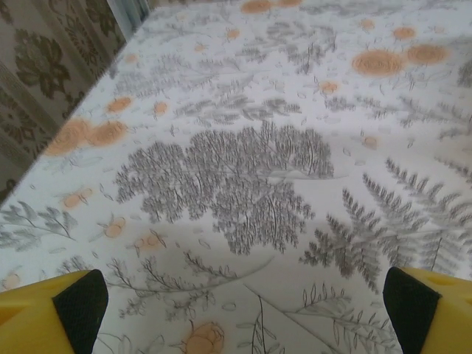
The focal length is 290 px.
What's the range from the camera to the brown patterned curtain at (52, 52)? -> 32.3 centimetres.
